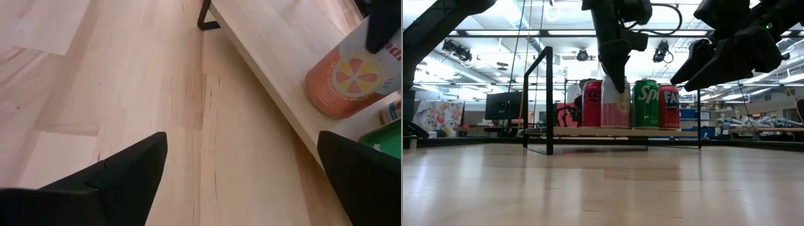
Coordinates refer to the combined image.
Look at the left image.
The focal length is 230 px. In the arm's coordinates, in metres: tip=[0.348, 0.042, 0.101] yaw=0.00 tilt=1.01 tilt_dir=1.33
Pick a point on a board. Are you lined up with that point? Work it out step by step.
Board: at (282, 42)
Spot straight below the gripper: (189, 192)
Error right in the picture ≈ 0.089 m
Error up in the picture ≈ 0.174 m
Picture right, in the arm's axes = (cos(yaw), sin(yaw)) = (cos(0.00), sin(0.00)) = (1.000, 0.000)
Picture up, in the arm's axes = (-sin(yaw), cos(yaw)) = (0.000, 1.000)
Move = error right · picture right + error up · picture up = 0.089 · (1.000, 0.000) + 0.174 · (0.000, 1.000) = (0.089, 0.174) m
New position = tip + move = (0.348, 0.042) + (0.089, 0.174) = (0.437, 0.216) m
Length of the move = √(0.089² + 0.174²) = 0.195 m
Lined up (within 0.02 m)? 0.195 ≥ 0.02, so no
